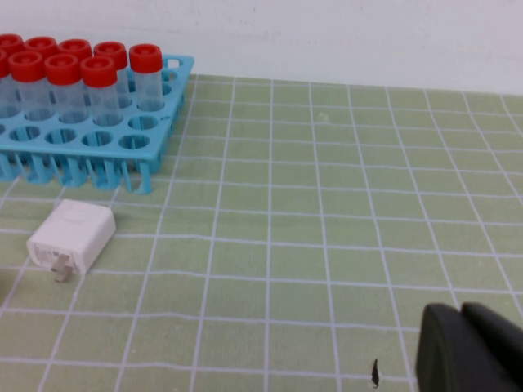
Is the white charger more than 3 cm in width? (yes/no)
Answer:
yes
